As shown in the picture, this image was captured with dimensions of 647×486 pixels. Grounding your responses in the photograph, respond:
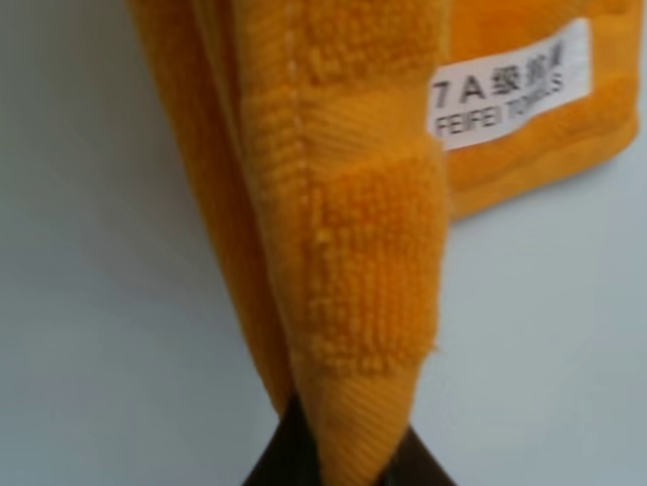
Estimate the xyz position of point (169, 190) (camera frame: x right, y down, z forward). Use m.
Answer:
(-0.048, -0.017, 0.202)

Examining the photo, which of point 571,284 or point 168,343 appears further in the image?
point 571,284

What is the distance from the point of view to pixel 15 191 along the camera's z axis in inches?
7.07

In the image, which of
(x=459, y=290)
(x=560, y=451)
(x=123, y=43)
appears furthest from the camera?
(x=560, y=451)

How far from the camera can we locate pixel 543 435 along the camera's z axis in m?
0.370

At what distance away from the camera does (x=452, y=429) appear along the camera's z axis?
1.092 feet

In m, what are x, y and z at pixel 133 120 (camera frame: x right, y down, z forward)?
(-0.055, -0.036, 0.188)

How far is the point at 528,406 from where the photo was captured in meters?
0.351

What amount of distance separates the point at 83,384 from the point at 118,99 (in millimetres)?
95

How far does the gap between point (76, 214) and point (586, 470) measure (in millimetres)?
354

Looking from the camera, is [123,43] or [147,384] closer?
[123,43]

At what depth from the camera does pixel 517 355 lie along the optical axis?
0.328 m

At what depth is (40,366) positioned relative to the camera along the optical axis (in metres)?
0.204

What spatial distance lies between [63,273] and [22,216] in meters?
0.021

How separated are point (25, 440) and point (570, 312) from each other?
9.98 inches

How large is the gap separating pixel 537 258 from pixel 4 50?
0.760ft

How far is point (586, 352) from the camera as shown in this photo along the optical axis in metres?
0.350

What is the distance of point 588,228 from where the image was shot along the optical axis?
305 mm

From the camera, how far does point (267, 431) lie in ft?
0.865

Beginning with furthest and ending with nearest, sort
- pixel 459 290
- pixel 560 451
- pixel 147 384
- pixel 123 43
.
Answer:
1. pixel 560 451
2. pixel 459 290
3. pixel 147 384
4. pixel 123 43

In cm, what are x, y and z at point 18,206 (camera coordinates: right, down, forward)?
(-8.5, -1.0, 18.2)

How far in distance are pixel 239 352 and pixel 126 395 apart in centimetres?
4.2

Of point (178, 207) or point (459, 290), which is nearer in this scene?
point (178, 207)
